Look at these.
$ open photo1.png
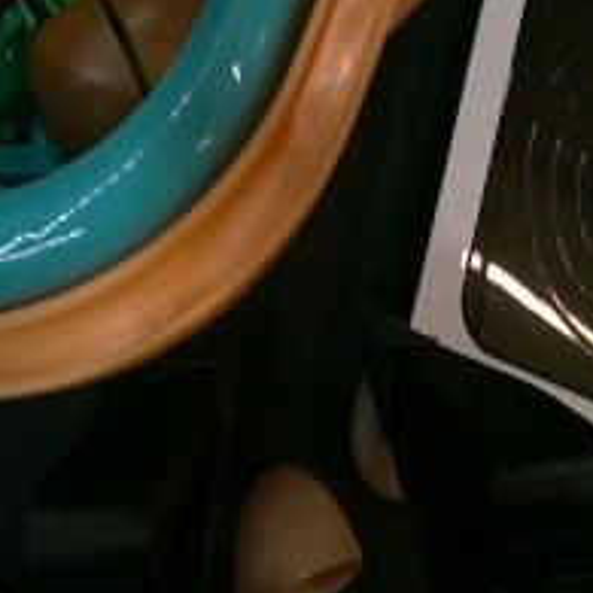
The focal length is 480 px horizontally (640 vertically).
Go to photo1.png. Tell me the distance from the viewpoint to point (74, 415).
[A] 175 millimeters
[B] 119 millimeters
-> A
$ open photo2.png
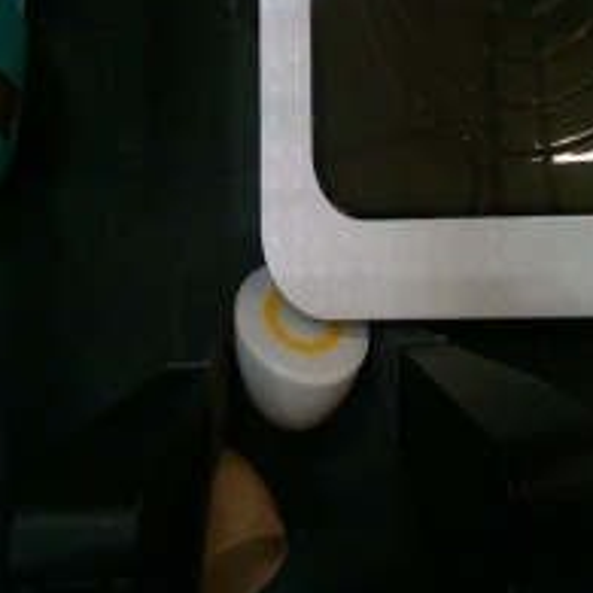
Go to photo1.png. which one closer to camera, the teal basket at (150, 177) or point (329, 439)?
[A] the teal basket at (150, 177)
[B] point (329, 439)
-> A
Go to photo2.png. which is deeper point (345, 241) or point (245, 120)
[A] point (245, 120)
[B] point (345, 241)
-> A
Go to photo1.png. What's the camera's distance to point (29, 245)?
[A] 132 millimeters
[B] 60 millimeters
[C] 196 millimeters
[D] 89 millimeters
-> B
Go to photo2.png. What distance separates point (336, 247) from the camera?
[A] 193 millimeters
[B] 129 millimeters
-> B
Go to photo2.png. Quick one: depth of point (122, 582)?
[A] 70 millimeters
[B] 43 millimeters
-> A
